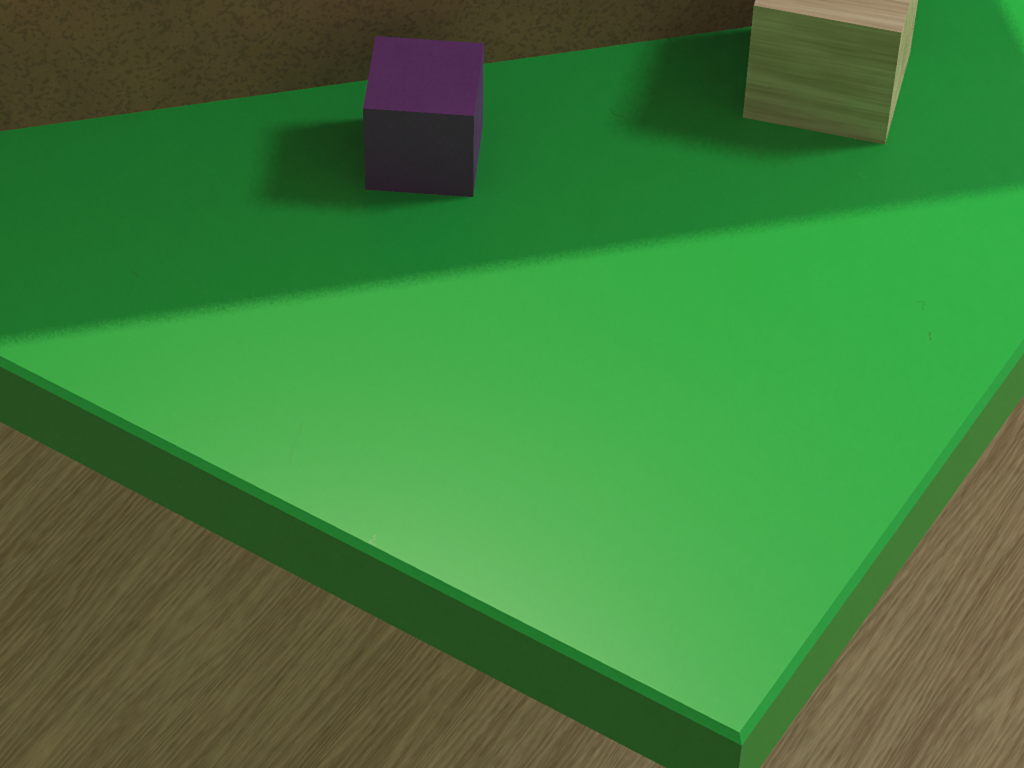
[INFO] distance from camera to the surface at (7, 101): 90.5 centimetres.
[INFO] depth to the surface at (568, 51): 94.3 centimetres.
[INFO] Distance (the surface at (802, 69), the surface at (568, 51)): 8.2 centimetres.
[INFO] straight-line distance the surface at (873, 35) to the block located at (423, 116): 13.8 centimetres.
